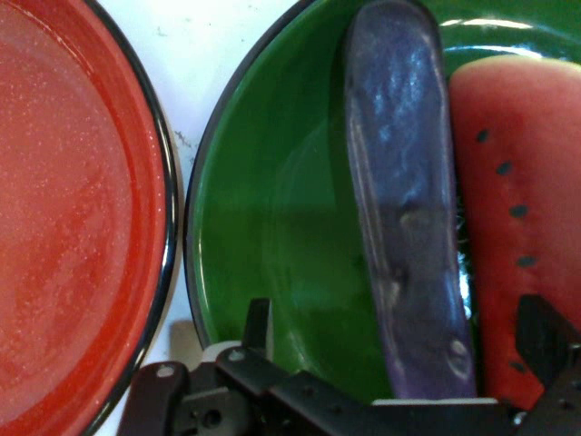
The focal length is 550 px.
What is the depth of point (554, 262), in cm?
18.8
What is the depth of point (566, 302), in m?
0.185
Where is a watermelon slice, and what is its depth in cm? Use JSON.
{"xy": [517, 208], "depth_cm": 19.6}
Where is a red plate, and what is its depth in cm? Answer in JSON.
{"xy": [73, 208], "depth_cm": 24.1}
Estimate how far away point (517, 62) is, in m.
0.201
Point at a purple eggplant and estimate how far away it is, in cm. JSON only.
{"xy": [404, 208], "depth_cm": 19.2}
